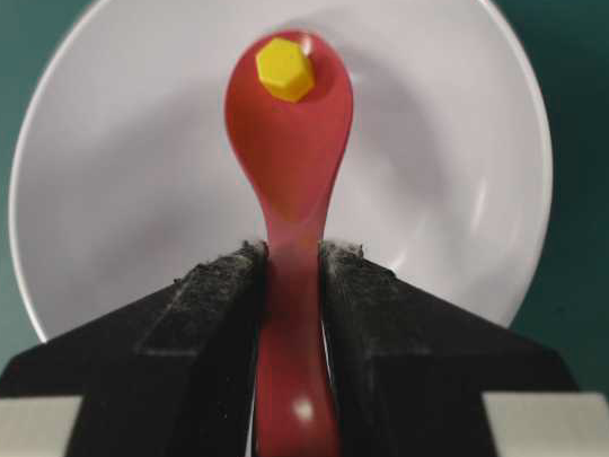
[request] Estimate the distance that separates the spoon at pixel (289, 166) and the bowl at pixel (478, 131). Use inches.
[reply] roughly 2.5 inches
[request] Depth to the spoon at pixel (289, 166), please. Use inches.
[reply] roughly 6.8 inches
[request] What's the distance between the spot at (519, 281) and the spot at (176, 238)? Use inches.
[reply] roughly 4.5 inches
